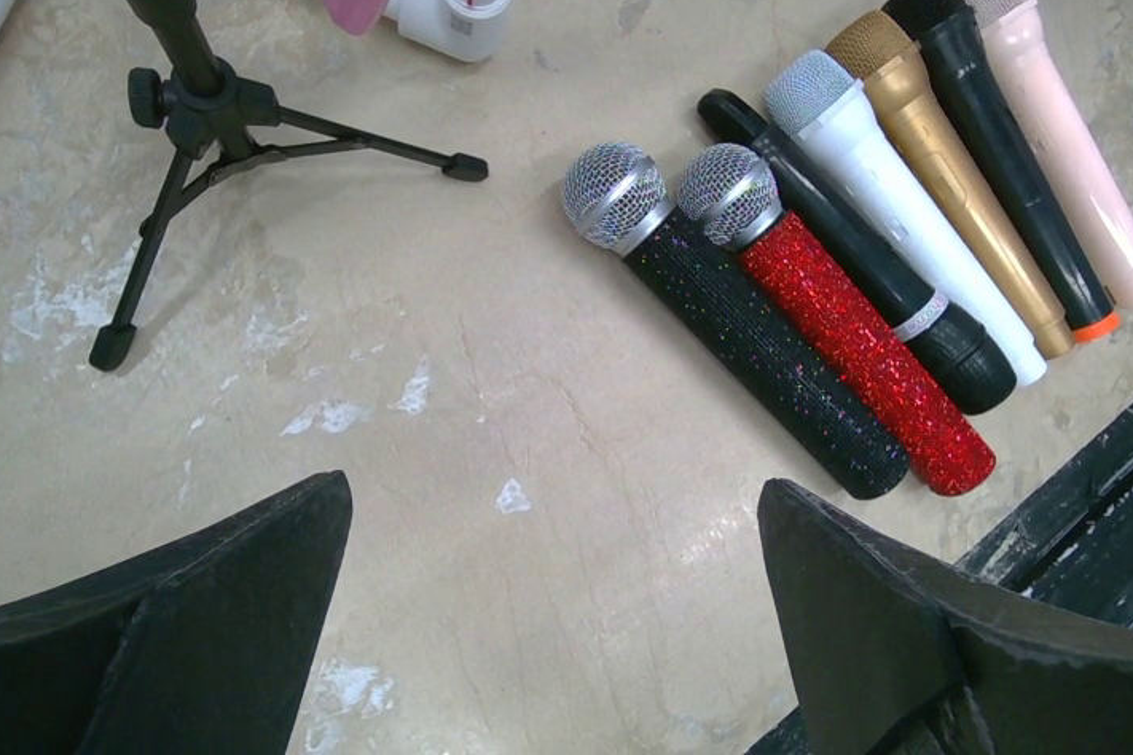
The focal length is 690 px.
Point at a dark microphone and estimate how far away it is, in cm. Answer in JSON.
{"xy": [622, 212], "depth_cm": 32.3}
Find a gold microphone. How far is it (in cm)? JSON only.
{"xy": [872, 46], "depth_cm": 37.9}
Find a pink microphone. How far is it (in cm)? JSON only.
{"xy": [1031, 82], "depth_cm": 41.2}
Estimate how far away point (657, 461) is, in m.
0.362
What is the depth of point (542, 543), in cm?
34.1
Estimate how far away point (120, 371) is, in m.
0.301
